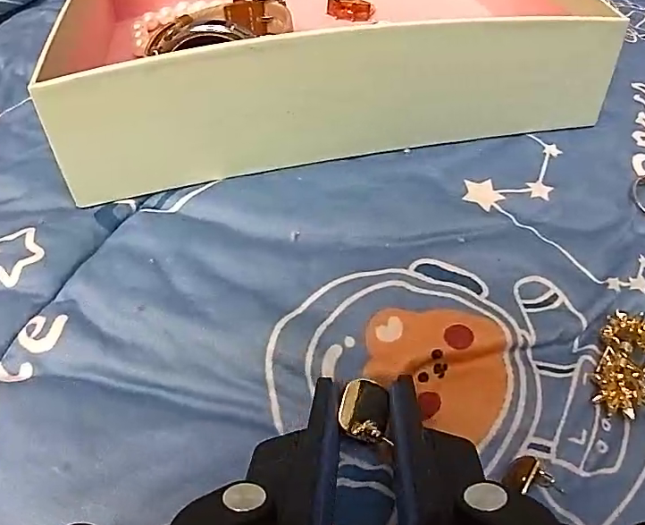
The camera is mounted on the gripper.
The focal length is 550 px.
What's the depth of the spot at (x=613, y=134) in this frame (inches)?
The depth of the spot at (x=613, y=134) is 7.5 inches.
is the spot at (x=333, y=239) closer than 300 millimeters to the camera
Yes
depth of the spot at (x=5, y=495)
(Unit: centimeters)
Along the camera's viewing axis, the spot at (x=5, y=495) is 10.2 centimeters out.
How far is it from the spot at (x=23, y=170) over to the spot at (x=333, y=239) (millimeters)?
The distance separating the spot at (x=23, y=170) and the spot at (x=333, y=239) is roughly 118 millimeters.
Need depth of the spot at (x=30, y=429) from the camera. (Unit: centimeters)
The camera is separated from the spot at (x=30, y=429) by 11.4 centimeters.
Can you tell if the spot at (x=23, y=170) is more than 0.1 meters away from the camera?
Yes
